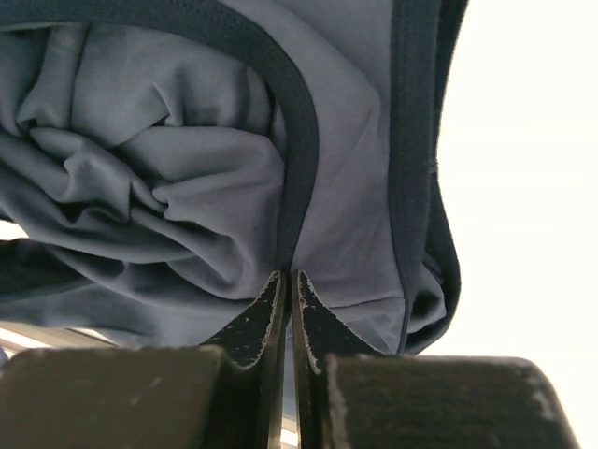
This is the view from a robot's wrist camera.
- How far back from the lens is the point at (61, 162) (centimetres)? Reply in plain English.
- I'd estimate 16.3 cm.
- How much farther into the scene does the point at (78, 326) lie than the point at (290, 55) (centimetres)? Reply in plain English.
- by 6.7 cm
- So how far away from us is the point at (89, 85) in this picture (centimetres)? Reply in plain English.
- Roughly 15.6 cm.
- What's the camera's distance to the point at (321, 255) (centimetres)? Reply in plain English.
- The camera is 14.9 cm from the point at (321, 255).
